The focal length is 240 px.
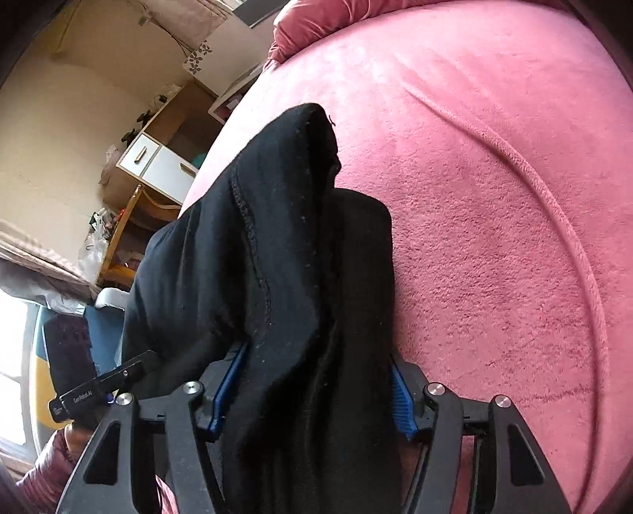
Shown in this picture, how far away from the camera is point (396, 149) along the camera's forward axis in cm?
14.8

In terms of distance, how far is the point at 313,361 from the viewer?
0.088 meters

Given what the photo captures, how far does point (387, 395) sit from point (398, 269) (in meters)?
0.063

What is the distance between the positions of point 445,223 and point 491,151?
63 mm

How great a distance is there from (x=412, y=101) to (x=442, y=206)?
0.121 m

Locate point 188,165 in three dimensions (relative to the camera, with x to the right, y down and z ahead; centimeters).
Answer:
(-77.5, -69.0, 125.4)

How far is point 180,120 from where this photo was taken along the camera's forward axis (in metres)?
1.365

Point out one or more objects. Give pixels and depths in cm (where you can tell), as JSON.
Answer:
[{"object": "bed", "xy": [495, 237], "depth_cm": 9.2}, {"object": "pants", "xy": [277, 237]}]

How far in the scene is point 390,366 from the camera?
8.9 cm

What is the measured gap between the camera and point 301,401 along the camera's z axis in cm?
8.5

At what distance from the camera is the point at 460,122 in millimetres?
123

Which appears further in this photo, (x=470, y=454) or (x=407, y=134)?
(x=407, y=134)

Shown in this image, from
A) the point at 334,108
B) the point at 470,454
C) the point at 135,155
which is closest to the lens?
the point at 470,454

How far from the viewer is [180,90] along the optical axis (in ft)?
3.935

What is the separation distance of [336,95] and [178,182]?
1.312m

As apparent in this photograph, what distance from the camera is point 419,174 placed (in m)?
0.130

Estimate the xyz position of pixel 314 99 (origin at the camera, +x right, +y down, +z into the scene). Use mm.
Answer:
(2, -235, 261)

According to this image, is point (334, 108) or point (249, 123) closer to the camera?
point (334, 108)
